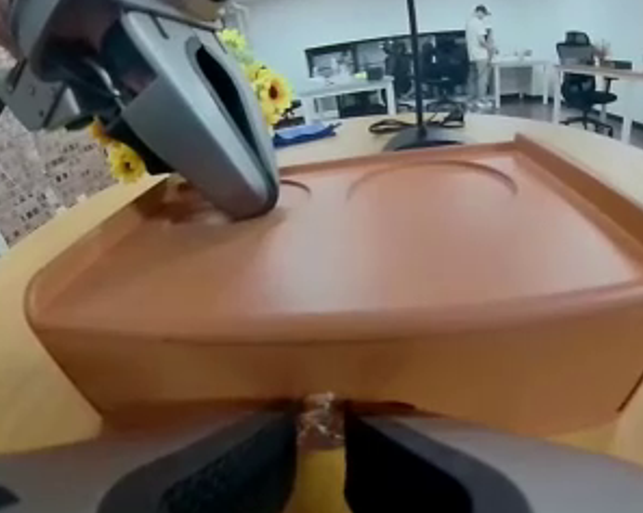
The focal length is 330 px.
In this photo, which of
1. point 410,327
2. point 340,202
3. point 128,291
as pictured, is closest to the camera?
point 410,327

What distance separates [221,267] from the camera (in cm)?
12.3

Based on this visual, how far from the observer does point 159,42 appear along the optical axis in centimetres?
11.4

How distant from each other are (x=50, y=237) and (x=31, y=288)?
0.41m

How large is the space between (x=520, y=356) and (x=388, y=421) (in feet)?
0.15

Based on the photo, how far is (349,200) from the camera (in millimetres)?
154

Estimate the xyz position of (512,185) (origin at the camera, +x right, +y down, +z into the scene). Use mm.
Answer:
(94, -35, 146)

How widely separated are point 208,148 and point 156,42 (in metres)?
0.05

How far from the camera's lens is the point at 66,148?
221.3 cm

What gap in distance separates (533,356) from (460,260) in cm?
3.6

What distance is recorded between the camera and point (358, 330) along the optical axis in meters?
0.10

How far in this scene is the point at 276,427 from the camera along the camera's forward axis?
0.309 ft

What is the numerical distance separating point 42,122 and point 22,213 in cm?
260.5

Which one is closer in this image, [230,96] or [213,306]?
[213,306]

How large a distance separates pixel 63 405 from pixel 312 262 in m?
0.17

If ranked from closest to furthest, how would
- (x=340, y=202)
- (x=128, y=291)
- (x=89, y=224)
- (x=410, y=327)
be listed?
(x=410, y=327)
(x=128, y=291)
(x=340, y=202)
(x=89, y=224)

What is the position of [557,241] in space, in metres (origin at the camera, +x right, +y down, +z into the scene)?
(0.082, -0.005, 0.099)

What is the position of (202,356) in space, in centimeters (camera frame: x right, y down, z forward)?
(-4.1, 3.5, 10.8)

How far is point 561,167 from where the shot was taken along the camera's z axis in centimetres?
13.4

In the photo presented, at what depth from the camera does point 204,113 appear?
0.420 ft

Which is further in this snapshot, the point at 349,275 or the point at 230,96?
the point at 230,96

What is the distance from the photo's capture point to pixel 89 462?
0.06 meters

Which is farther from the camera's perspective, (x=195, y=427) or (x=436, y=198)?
(x=436, y=198)
